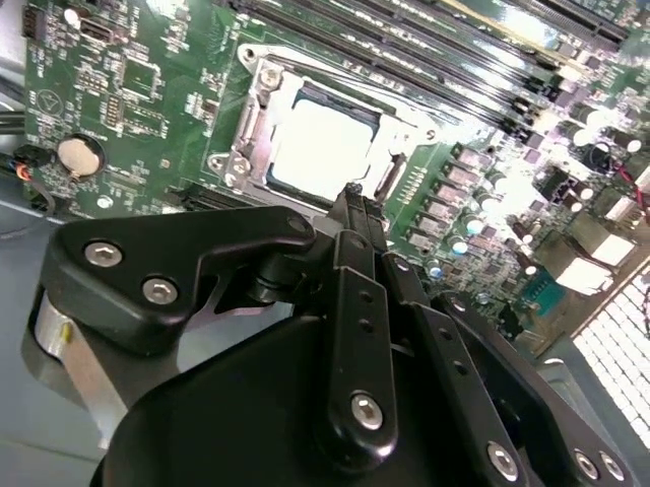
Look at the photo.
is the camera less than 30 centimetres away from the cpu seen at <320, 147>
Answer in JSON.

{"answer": true}

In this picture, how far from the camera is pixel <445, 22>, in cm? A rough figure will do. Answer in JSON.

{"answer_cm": 17}

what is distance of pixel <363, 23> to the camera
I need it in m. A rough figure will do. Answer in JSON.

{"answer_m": 0.17}

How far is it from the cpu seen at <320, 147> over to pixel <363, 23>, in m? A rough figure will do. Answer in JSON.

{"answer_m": 0.06}

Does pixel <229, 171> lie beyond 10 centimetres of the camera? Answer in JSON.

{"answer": true}

